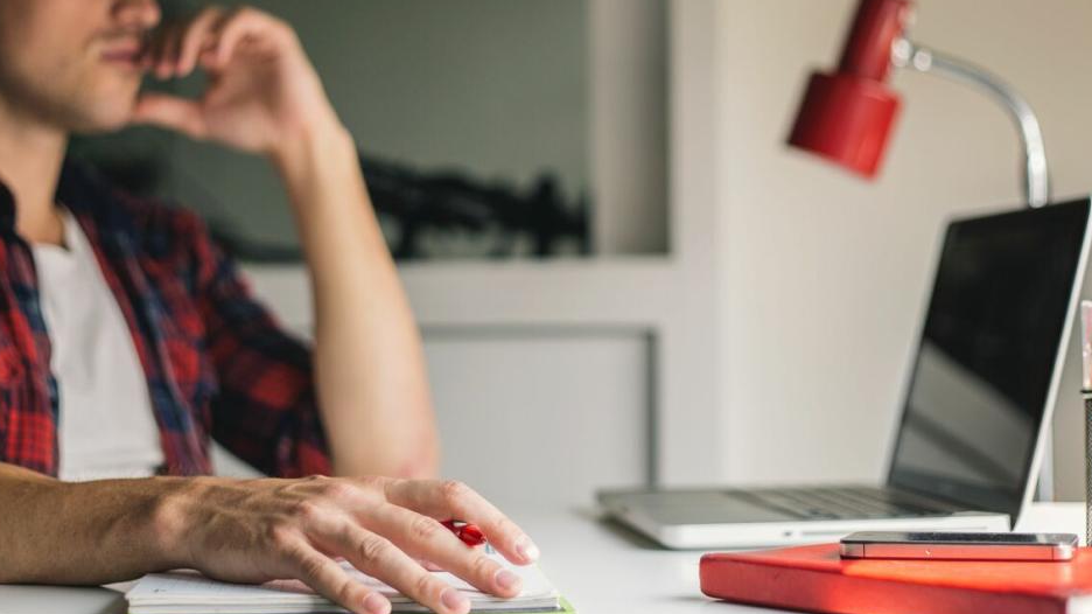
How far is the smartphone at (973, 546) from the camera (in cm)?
72.3
